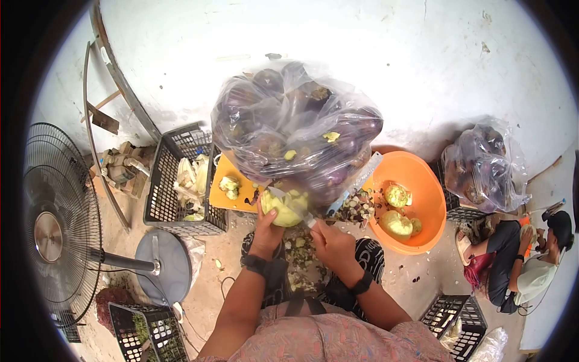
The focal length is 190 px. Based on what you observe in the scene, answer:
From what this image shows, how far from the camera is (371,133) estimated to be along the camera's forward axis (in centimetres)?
43.5

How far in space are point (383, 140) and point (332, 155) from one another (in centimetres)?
67.2

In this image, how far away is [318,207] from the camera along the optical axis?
2.019ft

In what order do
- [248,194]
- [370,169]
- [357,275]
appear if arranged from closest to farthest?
[357,275]
[248,194]
[370,169]

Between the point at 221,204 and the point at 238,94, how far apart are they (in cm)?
37.0

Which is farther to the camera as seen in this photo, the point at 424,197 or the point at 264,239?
the point at 424,197

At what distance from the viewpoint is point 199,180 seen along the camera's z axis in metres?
0.830

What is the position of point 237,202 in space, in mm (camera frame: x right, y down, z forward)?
(-233, 37, 598)

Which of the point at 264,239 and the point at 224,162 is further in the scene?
the point at 224,162

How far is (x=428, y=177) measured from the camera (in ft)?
2.733

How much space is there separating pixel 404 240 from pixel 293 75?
817mm

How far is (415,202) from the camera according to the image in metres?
0.931

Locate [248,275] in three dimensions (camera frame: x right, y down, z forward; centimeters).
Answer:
(-12.0, 17.4, 34.5)

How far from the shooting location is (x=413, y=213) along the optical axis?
0.926m

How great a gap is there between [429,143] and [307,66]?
0.877 m

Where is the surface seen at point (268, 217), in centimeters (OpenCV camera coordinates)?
(-7.9, 5.5, 38.2)

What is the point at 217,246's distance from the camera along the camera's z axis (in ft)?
2.603

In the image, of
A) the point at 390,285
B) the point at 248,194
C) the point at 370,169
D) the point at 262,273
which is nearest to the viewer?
the point at 262,273

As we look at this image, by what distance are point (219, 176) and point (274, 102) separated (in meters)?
0.354

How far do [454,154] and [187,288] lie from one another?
139.6 cm

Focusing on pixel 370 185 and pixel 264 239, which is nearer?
pixel 264 239

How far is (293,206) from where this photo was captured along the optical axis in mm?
378

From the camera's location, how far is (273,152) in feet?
1.353
